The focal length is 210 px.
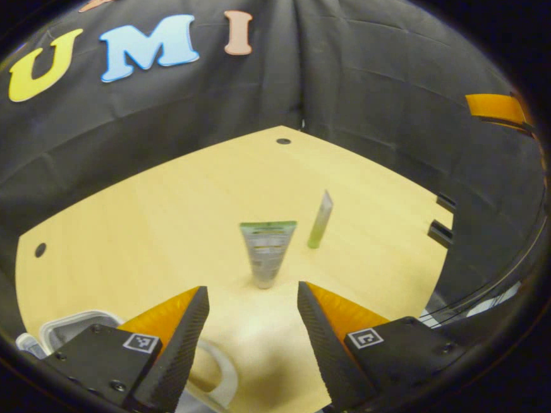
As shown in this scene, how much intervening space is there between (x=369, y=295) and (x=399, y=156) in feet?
3.010

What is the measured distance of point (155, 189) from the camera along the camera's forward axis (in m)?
0.515

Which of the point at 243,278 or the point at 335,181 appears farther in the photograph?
the point at 335,181

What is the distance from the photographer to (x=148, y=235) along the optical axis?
1.267 ft

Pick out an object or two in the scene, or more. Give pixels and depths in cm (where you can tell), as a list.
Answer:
- slim green tube (319, 220): 32.9 cm
- wooden table (148, 225): 41.1 cm
- small clear bottle (28, 345)
- white rounded case (74, 326)

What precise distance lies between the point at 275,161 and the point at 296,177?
0.117 meters

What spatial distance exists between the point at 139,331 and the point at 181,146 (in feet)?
3.040

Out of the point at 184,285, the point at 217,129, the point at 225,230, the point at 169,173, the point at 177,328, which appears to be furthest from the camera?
the point at 217,129

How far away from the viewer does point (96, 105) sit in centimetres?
45.4

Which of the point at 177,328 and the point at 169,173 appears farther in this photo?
the point at 169,173

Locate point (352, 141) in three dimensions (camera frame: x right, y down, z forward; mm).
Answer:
(468, -430, 1079)

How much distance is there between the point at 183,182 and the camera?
0.548m

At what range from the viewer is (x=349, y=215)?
1.586ft

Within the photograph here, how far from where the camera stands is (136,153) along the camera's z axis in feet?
2.259

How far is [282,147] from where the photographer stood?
752mm

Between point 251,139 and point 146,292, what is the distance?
2.411ft

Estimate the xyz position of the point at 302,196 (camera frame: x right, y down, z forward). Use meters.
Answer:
(0.072, -0.031, 0.531)

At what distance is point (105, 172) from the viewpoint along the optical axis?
62.3 centimetres
